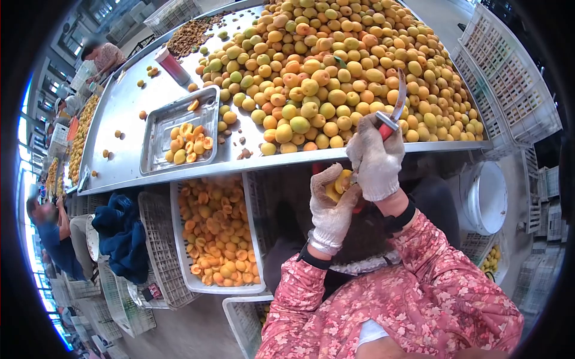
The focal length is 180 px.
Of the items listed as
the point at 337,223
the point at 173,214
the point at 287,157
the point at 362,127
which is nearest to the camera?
the point at 362,127

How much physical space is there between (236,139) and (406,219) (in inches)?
18.34

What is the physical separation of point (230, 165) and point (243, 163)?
0.107 ft

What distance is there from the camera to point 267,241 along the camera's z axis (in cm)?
69.3

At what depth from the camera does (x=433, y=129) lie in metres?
0.414

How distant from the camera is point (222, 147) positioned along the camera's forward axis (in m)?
0.517

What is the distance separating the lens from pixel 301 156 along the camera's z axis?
416 mm

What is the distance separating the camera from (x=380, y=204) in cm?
25.9

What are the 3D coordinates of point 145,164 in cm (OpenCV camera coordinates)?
(-54.1, -5.4, 50.1)

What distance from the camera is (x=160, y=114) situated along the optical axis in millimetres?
521

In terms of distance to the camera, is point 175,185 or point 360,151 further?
point 175,185

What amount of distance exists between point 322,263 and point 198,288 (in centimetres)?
53.2

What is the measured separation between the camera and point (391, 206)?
0.248 metres

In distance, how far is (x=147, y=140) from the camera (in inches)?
20.17

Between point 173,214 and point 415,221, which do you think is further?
point 173,214

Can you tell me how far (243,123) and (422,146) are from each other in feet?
1.705

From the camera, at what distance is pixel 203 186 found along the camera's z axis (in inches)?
25.96

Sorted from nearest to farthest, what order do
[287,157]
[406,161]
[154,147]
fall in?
1. [287,157]
2. [154,147]
3. [406,161]

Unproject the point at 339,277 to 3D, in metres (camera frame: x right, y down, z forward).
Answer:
(0.127, 0.280, 0.460)

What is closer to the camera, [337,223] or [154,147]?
[337,223]

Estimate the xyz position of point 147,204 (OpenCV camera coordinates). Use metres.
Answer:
(-0.624, 0.109, 0.586)

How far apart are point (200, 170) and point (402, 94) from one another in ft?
1.506

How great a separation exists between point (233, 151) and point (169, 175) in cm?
20.8
